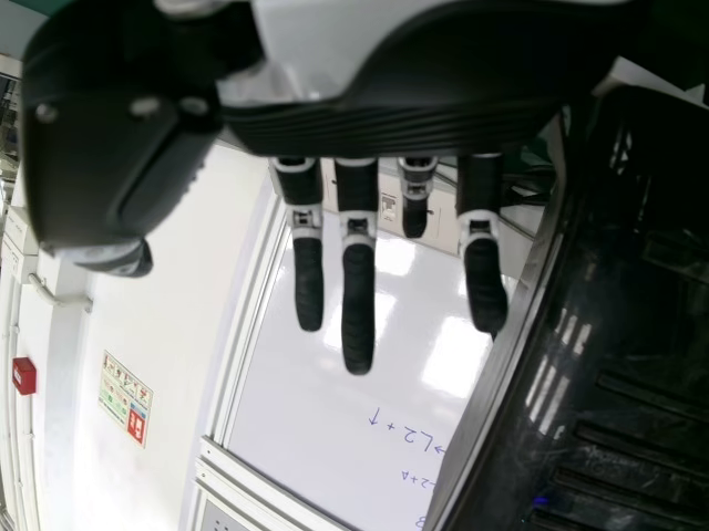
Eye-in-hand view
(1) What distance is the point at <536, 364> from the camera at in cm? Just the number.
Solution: 7.0
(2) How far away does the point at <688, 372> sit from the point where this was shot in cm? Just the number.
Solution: 5.9
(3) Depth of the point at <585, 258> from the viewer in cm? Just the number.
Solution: 6.7
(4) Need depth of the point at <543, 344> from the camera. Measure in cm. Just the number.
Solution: 7.0
